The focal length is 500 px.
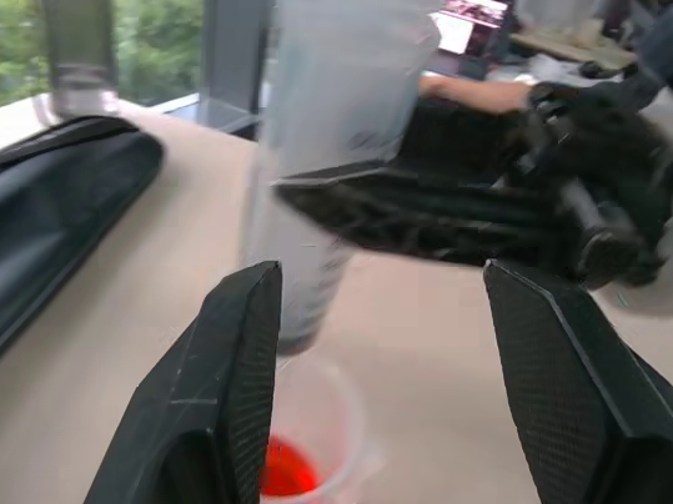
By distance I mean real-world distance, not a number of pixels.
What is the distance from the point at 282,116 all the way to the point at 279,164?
0.013 metres

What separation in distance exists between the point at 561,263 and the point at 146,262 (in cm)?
31.1

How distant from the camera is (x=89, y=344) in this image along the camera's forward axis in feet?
0.968

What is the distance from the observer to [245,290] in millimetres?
80

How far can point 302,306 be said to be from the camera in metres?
0.168

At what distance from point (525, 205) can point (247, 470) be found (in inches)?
3.66

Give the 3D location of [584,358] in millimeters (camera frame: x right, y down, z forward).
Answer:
(32, 14, 65)

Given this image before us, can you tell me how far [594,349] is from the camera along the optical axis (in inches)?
2.60

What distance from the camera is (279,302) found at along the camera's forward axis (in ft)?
0.348

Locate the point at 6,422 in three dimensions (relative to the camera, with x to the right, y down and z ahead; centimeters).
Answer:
(-16.2, 8.4, 24.4)

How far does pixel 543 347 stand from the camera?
2.96 inches

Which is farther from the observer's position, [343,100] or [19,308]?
[19,308]

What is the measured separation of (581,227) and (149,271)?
310mm

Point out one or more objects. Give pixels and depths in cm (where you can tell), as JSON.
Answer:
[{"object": "smaller cup", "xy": [301, 473]}, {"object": "syringe", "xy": [327, 135], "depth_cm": 13.0}]

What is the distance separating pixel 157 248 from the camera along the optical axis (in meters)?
0.385

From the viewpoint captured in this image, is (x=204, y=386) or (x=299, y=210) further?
(x=299, y=210)

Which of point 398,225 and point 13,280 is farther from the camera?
point 13,280

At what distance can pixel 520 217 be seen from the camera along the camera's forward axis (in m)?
0.124
